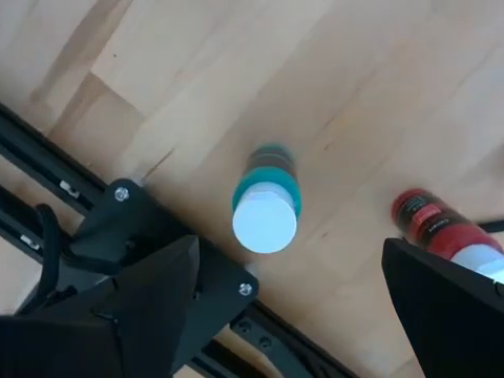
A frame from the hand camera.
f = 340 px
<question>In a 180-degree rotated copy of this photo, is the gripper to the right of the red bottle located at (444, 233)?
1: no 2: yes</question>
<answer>2: yes</answer>
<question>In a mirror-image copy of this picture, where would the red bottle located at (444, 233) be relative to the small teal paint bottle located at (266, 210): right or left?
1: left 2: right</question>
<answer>1: left</answer>
